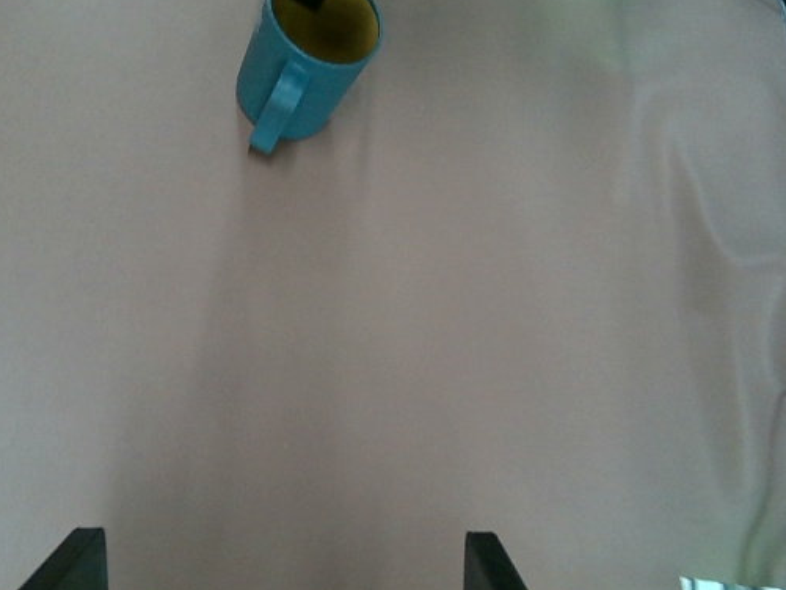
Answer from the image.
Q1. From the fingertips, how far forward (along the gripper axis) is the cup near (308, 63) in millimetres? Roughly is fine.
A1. About 240 mm

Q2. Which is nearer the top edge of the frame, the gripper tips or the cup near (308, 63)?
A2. The cup near (308, 63)

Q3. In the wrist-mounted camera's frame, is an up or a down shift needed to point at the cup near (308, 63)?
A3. Up

